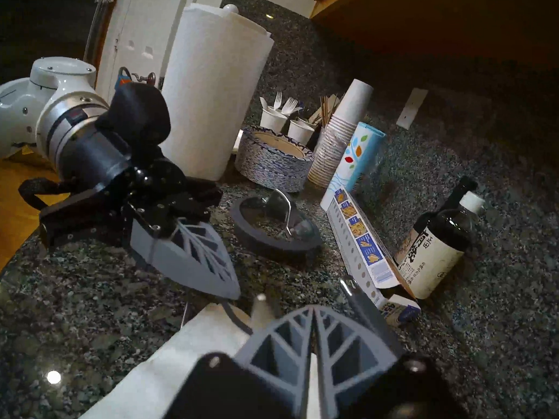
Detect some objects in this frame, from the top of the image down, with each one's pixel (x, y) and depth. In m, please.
white paper towel roll: [218, 58]; 0.378 m
small white cup: [273, 120]; 0.831 m
small white cup: [299, 131]; 0.853 m
paper cup stack: [334, 139]; 0.700 m
light blue cylindrical container: [363, 148]; 0.551 m
patterned paper bowl stack: [268, 158]; 0.546 m
black bottle: [466, 184]; 0.411 m
bottle with white cap: [446, 237]; 0.367 m
black round ring: [297, 250]; 0.379 m

